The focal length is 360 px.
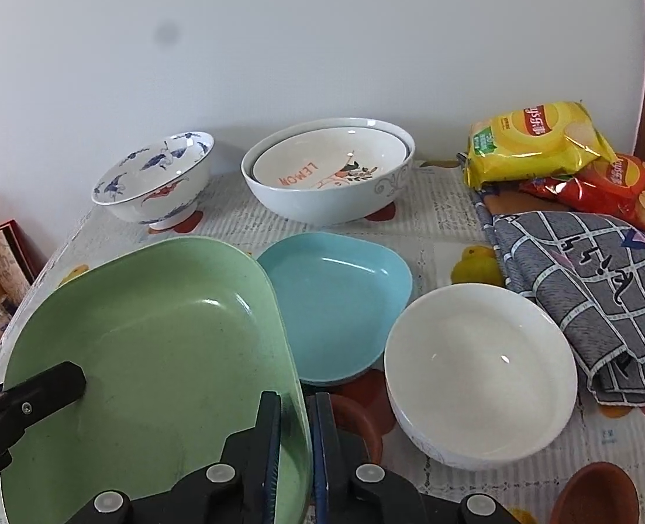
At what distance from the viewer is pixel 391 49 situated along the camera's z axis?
0.416m

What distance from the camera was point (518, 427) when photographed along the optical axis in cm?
18.5

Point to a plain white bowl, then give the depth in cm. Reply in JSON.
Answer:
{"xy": [480, 375], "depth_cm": 22.6}

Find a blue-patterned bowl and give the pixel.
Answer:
(152, 183)

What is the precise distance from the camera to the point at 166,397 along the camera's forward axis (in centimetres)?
13.4

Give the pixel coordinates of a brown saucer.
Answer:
(591, 516)

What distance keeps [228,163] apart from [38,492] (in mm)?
514

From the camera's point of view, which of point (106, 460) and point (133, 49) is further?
point (133, 49)

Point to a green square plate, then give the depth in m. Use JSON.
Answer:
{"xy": [165, 340], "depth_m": 0.151}

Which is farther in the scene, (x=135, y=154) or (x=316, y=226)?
(x=135, y=154)

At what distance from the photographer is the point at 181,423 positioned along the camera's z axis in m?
0.126

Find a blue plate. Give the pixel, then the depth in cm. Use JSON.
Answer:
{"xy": [335, 299], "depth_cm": 31.1}

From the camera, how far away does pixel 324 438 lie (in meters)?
0.089

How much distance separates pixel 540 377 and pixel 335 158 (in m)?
0.369

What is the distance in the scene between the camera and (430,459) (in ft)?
0.669

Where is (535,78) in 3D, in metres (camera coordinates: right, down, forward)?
(0.305, -0.273, 0.403)

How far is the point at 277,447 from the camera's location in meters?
0.088

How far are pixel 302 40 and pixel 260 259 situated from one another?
0.313m

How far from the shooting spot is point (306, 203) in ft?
1.132

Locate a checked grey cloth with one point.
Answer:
(615, 294)

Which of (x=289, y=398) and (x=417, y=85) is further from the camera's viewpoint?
(x=417, y=85)

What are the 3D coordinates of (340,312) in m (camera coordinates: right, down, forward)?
(0.015, 0.042, 0.302)

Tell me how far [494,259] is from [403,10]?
0.333 m
